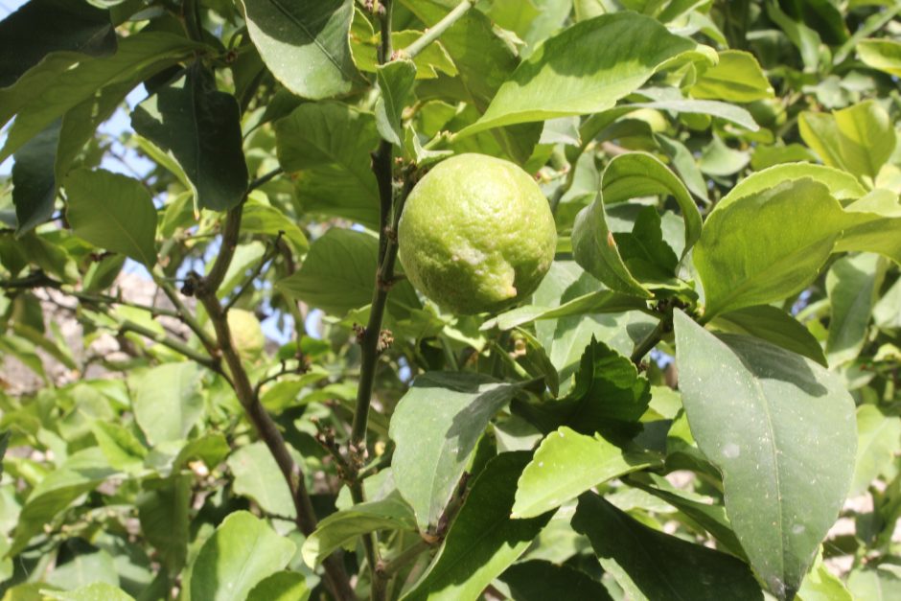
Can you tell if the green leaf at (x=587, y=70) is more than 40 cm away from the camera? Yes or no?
Yes

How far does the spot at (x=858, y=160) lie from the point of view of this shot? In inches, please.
31 in

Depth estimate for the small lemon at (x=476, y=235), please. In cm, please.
52 cm

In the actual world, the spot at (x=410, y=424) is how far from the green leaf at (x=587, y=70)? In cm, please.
16 cm

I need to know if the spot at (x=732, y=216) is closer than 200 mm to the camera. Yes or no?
No

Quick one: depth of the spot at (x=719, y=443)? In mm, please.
483 mm

